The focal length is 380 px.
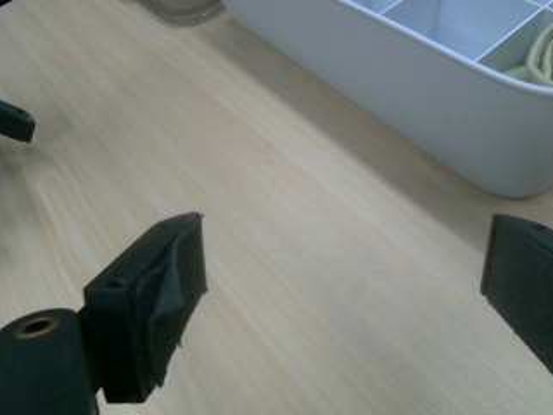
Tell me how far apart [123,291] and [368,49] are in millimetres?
165

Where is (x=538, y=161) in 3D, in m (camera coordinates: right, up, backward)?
(0.114, 0.020, -0.154)

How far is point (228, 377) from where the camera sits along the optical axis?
177 millimetres

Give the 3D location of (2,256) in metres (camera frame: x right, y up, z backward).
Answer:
(-0.170, -0.031, -0.248)

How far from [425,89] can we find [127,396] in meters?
0.16

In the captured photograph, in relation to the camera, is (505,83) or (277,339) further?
(277,339)

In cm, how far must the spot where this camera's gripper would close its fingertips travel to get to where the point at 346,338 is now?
8.3

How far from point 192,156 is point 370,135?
0.12 m

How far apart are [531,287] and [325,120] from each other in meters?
0.19

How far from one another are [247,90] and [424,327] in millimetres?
198

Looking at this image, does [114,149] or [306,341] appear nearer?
[306,341]

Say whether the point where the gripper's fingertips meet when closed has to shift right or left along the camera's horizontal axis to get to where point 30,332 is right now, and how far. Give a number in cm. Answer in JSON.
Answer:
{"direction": "left", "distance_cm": 5.9}

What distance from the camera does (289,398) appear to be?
0.544ft

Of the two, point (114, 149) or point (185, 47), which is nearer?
point (114, 149)

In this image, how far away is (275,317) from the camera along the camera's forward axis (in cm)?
18.6

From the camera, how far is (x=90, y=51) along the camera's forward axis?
349 mm

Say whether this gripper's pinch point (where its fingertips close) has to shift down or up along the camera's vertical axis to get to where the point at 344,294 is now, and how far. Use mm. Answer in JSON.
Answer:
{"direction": "down", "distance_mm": 37}

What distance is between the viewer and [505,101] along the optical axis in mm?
134

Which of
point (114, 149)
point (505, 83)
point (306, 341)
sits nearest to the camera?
point (505, 83)

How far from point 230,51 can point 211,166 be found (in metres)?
0.12

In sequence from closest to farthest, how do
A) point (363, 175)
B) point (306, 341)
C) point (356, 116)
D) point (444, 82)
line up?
1. point (444, 82)
2. point (306, 341)
3. point (363, 175)
4. point (356, 116)

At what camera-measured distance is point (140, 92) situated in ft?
0.99

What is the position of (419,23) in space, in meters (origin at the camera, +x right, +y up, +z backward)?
(0.088, 0.114, -0.225)

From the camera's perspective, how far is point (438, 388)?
0.15 metres

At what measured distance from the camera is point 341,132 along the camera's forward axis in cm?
23.6

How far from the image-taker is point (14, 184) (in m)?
0.28

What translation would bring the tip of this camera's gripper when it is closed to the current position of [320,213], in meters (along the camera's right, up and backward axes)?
(0.006, 0.003, -0.099)
